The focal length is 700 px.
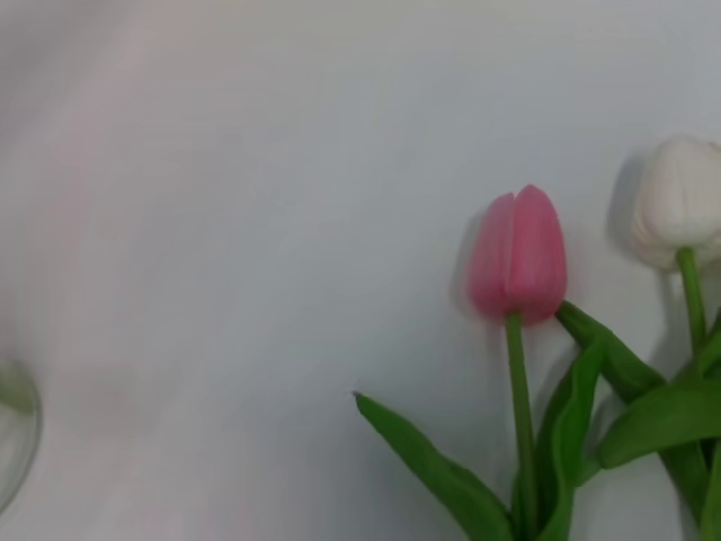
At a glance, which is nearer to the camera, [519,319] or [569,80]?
[519,319]

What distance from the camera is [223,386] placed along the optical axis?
261 millimetres

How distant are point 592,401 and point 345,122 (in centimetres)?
15.5

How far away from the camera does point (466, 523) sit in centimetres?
20.8

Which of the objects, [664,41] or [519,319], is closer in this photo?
[519,319]

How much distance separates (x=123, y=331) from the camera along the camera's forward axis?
277 mm

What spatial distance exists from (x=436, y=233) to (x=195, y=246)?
99mm

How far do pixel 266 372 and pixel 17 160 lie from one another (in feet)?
0.528

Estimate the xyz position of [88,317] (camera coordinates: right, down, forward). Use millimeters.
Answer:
(-101, 21, 282)

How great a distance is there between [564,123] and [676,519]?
0.508 ft

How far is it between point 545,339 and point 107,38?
25.6 cm

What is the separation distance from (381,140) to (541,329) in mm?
106

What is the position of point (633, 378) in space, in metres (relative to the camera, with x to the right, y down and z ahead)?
(0.093, 0.036, 0.225)

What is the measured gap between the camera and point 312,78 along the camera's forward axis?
31.9cm

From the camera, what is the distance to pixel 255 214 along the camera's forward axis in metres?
0.291

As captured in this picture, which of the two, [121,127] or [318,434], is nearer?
[318,434]

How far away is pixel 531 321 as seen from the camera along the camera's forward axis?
240mm

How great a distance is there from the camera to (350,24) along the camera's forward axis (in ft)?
1.078

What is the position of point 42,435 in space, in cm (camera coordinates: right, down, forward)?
(-11.1, 6.4, 26.2)

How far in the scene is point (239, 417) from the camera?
25.5 centimetres

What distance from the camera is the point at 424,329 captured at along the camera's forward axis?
0.259 metres
